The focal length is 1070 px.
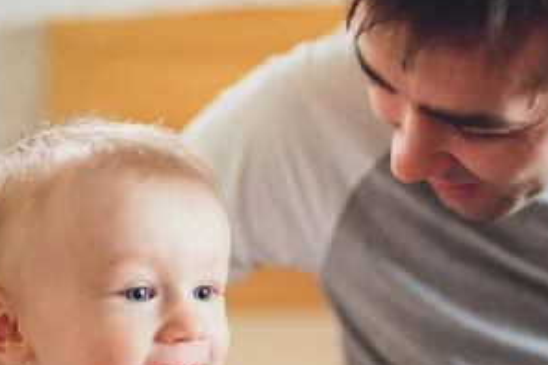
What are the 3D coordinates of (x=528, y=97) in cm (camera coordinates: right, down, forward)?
(17, -6, 70)

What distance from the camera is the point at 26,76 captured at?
5.24 ft

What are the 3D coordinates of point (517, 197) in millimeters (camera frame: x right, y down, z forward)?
(184, 11, 806)

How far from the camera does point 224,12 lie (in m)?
1.57

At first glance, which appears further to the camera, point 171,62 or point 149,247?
point 171,62

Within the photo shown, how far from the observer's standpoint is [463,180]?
784mm

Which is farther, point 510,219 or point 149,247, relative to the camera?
point 510,219

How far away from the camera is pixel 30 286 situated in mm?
610

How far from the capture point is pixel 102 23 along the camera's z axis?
156cm

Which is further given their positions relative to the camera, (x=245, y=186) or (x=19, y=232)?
(x=245, y=186)

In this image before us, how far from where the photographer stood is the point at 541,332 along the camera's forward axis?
0.89 metres

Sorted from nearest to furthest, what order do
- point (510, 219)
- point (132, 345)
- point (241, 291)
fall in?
point (132, 345), point (510, 219), point (241, 291)

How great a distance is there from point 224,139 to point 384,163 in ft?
0.43

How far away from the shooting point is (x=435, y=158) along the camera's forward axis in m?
0.75

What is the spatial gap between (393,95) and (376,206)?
6.4 inches

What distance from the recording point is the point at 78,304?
0.60m

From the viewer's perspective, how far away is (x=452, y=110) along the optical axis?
0.70 m

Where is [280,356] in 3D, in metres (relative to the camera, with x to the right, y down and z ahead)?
(0.01, 0.23, 1.39)

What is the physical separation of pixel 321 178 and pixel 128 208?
30cm

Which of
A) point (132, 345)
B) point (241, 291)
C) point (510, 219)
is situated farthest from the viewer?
point (241, 291)

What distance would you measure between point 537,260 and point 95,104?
829 mm

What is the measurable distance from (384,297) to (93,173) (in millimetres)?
349

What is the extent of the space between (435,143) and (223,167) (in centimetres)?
20
